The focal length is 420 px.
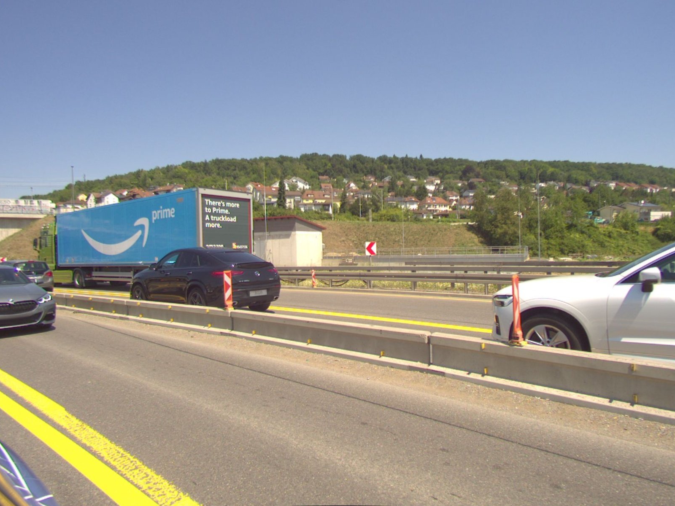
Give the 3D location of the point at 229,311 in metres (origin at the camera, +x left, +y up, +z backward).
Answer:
(1.93, -1.02, -7.58)

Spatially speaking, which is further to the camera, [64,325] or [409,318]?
[64,325]

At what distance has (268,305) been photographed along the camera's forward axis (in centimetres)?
929

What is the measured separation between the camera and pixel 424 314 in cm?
961

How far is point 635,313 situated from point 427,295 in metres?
9.40

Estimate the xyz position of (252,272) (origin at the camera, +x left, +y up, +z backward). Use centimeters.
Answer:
(182, -41, -904)

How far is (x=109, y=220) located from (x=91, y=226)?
6.52 feet

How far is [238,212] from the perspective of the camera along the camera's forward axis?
16278 millimetres

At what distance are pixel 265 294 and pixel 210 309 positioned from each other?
1515mm

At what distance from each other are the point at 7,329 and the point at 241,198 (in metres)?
8.83

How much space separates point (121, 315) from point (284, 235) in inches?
1069

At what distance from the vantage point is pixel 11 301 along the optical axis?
9.28 m

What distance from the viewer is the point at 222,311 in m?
7.63

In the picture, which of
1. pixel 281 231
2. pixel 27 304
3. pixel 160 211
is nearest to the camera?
pixel 27 304

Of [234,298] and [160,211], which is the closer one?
[234,298]

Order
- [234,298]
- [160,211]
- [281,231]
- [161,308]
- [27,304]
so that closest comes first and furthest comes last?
1. [234,298]
2. [161,308]
3. [27,304]
4. [160,211]
5. [281,231]

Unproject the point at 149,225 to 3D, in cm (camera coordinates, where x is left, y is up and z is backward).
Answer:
(788, 111, -1776)

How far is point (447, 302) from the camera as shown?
1168cm

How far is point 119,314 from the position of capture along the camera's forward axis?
10259 mm

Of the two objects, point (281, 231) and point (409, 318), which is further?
point (281, 231)

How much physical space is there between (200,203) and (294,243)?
2140cm

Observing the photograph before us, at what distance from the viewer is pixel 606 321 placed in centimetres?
432

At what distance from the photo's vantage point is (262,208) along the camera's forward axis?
17261 millimetres
